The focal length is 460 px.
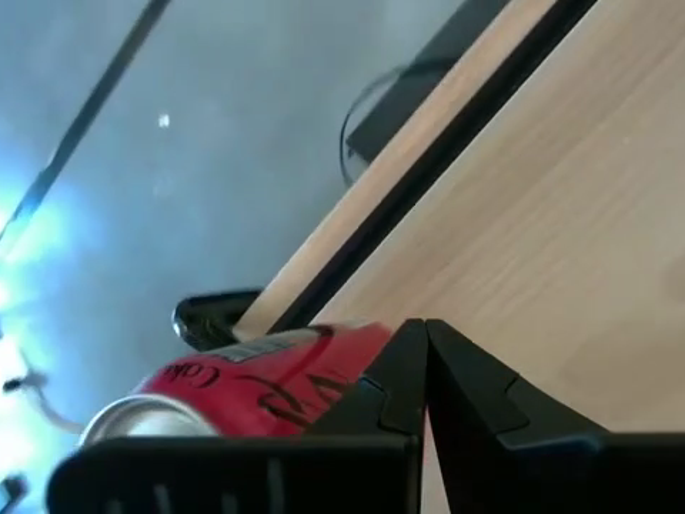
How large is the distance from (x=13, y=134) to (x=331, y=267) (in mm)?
1929

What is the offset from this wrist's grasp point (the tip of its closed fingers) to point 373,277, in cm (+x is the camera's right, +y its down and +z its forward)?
(-0.5, -1.0, 11.0)

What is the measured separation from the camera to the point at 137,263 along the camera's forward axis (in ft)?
4.823

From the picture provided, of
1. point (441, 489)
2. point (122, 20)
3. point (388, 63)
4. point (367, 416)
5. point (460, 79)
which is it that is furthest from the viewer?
point (122, 20)

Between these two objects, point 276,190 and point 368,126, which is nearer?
point 368,126

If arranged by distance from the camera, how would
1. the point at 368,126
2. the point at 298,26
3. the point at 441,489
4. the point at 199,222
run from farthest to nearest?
the point at 199,222, the point at 298,26, the point at 368,126, the point at 441,489

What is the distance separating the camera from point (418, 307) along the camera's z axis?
20.8 cm

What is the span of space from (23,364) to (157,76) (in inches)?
43.29

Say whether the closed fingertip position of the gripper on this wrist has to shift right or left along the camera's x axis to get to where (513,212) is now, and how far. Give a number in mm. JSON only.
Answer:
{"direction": "right", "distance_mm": 53}

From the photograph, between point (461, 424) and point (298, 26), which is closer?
point (461, 424)

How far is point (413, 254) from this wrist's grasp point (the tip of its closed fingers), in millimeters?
105

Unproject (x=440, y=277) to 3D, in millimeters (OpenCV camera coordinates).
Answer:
(44, 9, 204)

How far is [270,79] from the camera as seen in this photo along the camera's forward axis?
127.9cm

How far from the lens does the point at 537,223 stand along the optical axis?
0.187 meters

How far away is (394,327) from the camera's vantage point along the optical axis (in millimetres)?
213

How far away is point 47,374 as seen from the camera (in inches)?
64.59

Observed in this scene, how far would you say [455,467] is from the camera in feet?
0.250

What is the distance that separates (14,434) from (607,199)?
6.852 ft

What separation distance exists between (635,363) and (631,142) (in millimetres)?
87

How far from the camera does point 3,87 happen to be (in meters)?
1.771

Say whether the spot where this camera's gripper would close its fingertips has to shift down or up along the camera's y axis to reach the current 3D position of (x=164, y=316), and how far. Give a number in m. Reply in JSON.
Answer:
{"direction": "down", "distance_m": 0.156}

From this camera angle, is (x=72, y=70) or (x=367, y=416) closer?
(x=367, y=416)

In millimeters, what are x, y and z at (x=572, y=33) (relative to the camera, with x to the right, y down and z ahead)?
(95, -92, 182)

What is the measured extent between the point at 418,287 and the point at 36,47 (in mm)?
1997

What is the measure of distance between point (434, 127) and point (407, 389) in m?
0.192

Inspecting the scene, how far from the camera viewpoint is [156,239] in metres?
1.438

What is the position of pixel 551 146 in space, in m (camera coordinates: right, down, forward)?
(0.087, -0.046, 0.185)
